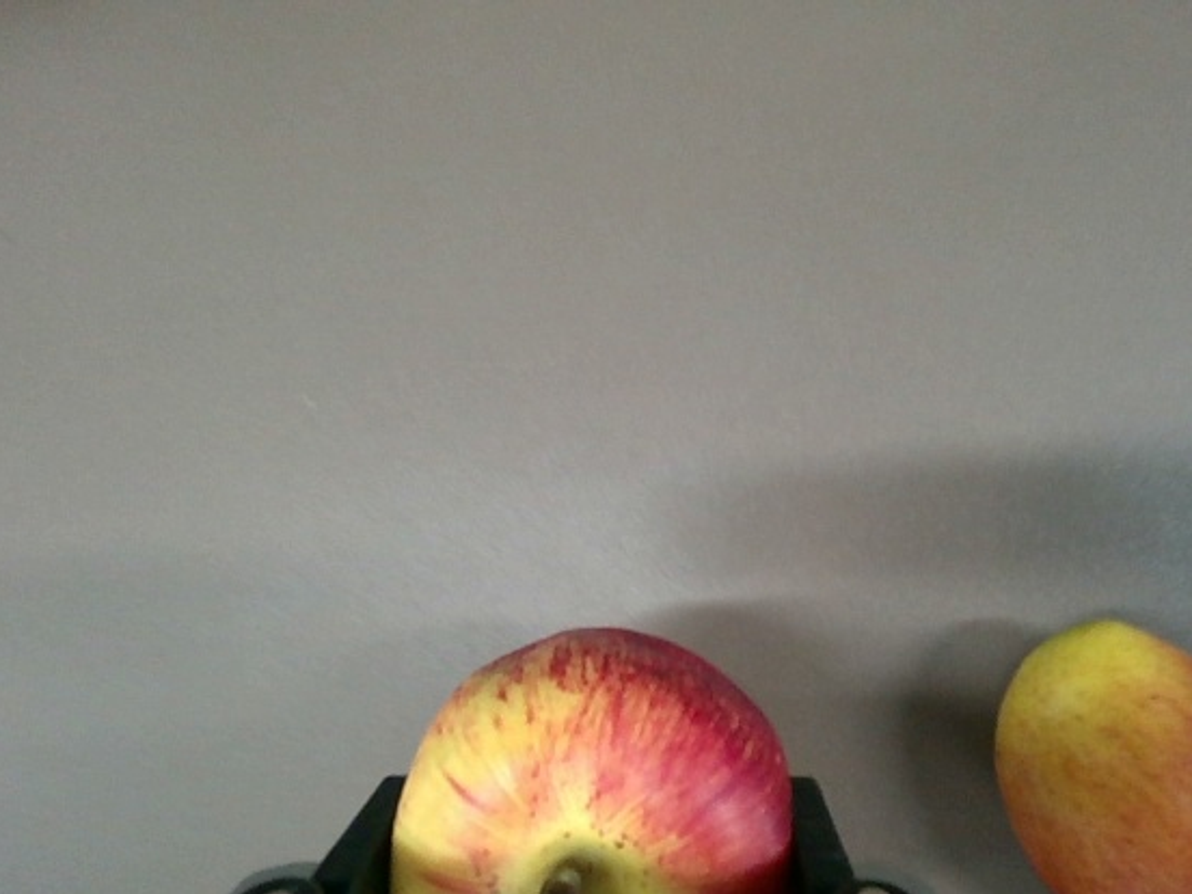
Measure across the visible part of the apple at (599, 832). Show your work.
True size: about 6.2 cm
Opposite edges: (394, 832), (789, 832)
Apparent size = 789 - 394 = 395 px
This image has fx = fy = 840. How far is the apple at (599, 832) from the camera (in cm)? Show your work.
Depth = focal length * true size / apparent size = 840 * 6.2 / 395 = 13.2 cm
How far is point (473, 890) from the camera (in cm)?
12.4
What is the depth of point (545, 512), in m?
0.232
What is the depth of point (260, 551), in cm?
24.6
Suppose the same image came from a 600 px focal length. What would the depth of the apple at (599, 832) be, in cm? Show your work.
Depth = focal length * true size / apparent size = 600 * 6.2 / 395 = 9.4 cm
